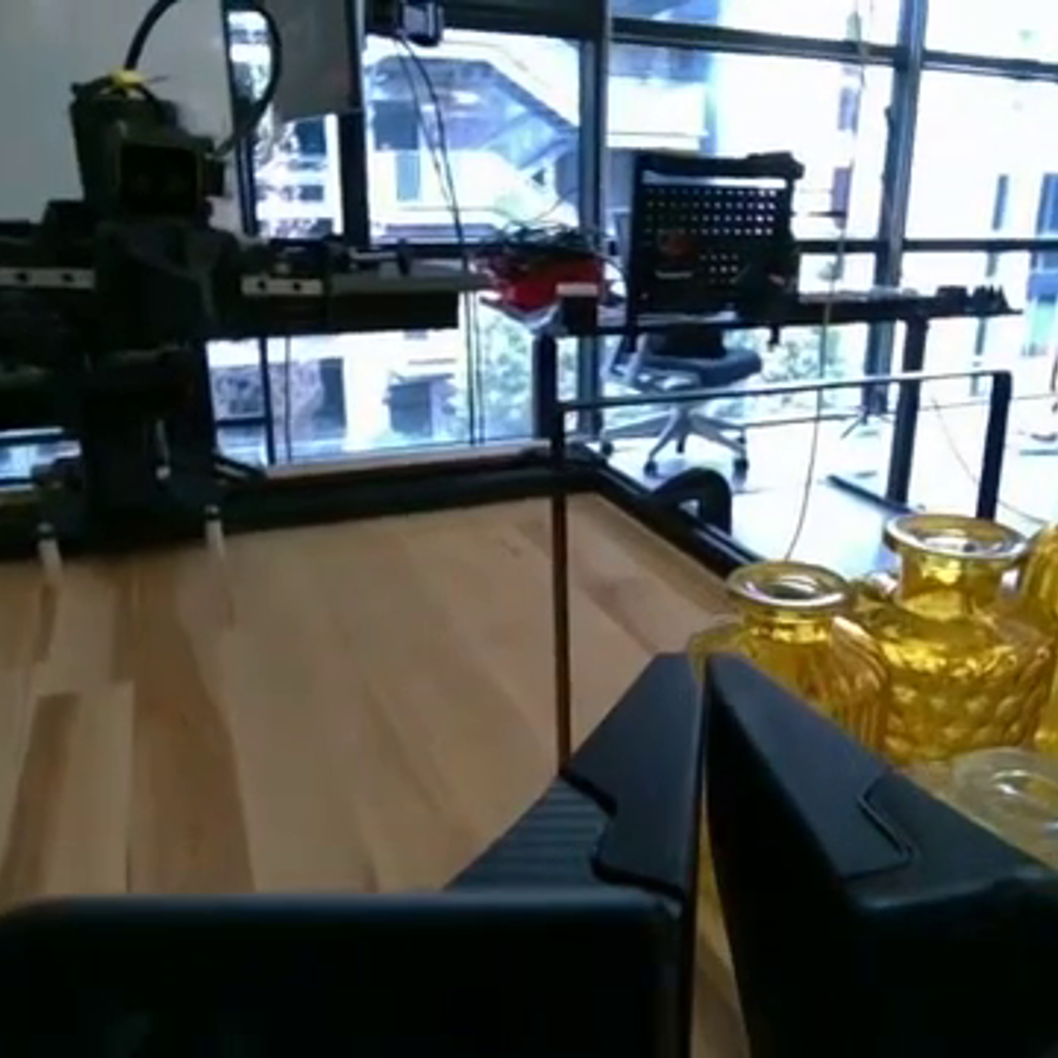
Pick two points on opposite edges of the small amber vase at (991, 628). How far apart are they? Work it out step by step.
Real size ≈ 5.7 cm
Edge pixels: (879, 643), (1057, 620)
Size in the image = √((1057 − 879)² + (643 − 620)²) = 179 px
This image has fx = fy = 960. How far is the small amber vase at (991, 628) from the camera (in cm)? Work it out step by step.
Depth = focal length × real size ÷ size in the image = 960 × 5.7 ÷ 179 = 30.6 cm
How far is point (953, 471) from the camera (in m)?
3.77
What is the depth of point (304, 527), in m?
0.74
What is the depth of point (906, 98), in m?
4.33
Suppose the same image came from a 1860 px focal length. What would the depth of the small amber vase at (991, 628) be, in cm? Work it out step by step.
Depth = focal length × real size ÷ size in the image = 1860 × 5.7 ÷ 179 = 59.2 cm
